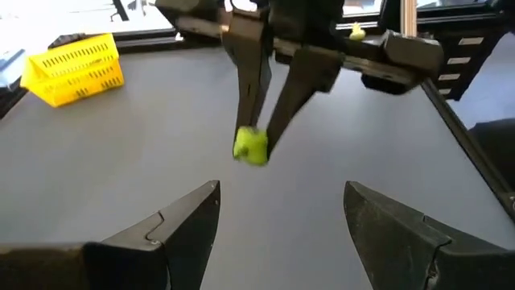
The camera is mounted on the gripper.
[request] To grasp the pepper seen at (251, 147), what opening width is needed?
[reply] 0.9 inches.
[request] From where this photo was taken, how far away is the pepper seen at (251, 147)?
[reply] 6.5 inches.
